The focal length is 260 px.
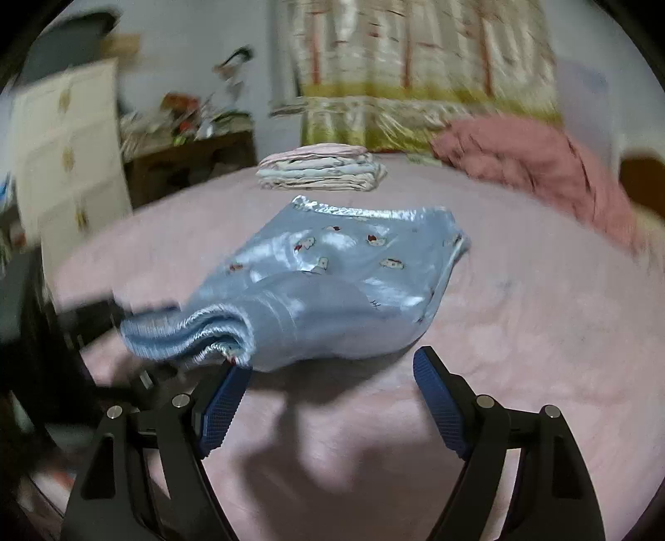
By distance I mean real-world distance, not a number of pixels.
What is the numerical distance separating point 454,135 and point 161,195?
1724 mm

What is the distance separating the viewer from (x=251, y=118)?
4.926 ft

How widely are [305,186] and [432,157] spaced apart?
0.73 meters

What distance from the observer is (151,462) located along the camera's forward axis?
0.10 meters

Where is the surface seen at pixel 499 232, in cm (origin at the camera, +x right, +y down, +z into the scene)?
(30.6, -8.9, 39.1)

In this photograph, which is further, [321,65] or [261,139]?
[261,139]

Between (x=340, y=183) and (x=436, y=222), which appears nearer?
(x=436, y=222)

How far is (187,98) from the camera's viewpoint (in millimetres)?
1236

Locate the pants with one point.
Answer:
(332,291)

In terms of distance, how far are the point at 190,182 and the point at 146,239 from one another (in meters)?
1.34

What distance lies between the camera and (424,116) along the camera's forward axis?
41.80 inches

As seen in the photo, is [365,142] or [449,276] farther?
[365,142]

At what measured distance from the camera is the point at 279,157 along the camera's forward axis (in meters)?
0.68

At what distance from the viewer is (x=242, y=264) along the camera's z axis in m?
0.29

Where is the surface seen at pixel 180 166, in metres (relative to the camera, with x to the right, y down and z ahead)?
(-1.051, -0.788, 1.410)

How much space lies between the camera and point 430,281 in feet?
0.83

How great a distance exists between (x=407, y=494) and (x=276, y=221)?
16.01 inches

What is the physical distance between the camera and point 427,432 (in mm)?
130
